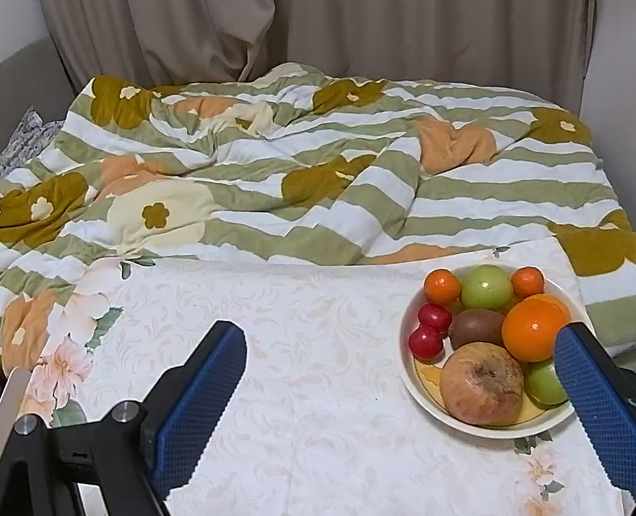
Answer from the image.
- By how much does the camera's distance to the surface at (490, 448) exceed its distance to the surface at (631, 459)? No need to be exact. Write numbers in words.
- Two hundred forty-two millimetres
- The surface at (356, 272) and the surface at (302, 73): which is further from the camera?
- The surface at (302, 73)
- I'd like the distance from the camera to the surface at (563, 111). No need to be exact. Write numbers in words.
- Nine hundred ninety-six millimetres
